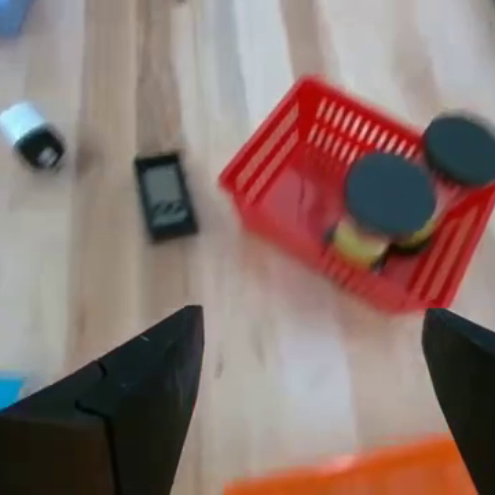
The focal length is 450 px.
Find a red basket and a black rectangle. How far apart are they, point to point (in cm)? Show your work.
Red basket: pixel (322, 129), depth ≈ 33.3 cm
Black rectangle: pixel (167, 204), depth ≈ 30.8 cm
Difference in the image plane ≈ 12.4 cm
Depth difference = 33.3 − 30.8 = 2.5 cm
Distance = √(difference in the image plane² + depth difference²) = √(12.4² + 2.5²) = 12.6 cm
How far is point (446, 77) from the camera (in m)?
0.403
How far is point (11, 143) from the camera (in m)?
0.301
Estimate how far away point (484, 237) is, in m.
0.338
